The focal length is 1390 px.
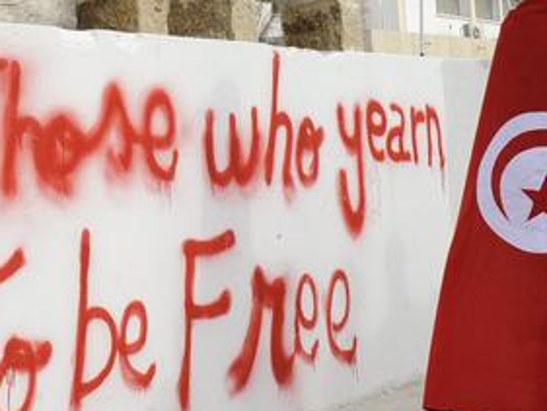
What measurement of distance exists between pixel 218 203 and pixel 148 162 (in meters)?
0.43

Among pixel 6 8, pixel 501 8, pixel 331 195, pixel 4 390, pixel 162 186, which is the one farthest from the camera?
pixel 501 8

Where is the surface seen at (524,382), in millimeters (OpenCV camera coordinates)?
(714, 505, 4006)

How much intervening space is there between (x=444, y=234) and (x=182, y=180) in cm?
226

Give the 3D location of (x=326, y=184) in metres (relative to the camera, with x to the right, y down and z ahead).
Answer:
(0.20, -0.08, 5.34)

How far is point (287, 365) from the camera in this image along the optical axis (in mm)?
5018

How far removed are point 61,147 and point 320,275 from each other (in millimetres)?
1620

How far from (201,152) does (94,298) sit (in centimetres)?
77

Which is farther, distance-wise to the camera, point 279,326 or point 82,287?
point 279,326

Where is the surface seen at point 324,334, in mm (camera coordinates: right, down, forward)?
(191, 485, 5275)

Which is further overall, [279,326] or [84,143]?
[279,326]

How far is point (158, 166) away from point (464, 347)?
1088 mm

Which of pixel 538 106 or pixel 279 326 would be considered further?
pixel 279 326

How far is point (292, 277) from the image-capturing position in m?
5.07

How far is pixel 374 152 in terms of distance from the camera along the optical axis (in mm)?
5771

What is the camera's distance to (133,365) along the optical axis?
13.7 feet

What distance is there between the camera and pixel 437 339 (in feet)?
13.7

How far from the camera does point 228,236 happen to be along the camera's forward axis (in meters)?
4.69

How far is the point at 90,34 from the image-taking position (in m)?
4.08

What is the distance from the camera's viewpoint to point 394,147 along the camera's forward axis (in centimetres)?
596

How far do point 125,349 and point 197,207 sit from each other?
610mm

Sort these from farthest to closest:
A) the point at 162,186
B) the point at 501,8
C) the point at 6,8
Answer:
the point at 501,8
the point at 6,8
the point at 162,186

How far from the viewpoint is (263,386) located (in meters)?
4.87
